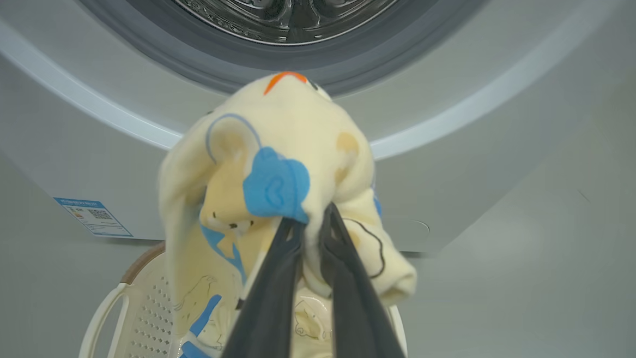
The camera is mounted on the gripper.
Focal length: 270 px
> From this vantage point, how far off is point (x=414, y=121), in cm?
about 24.7 centimetres
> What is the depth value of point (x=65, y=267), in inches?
about 15.7 inches
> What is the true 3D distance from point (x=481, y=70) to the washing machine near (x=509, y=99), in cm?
about 3.3 centimetres
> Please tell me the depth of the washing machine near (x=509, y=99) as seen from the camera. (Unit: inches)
about 8.4 inches
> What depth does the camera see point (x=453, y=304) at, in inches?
about 17.5 inches
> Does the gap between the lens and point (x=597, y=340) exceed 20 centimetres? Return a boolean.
true
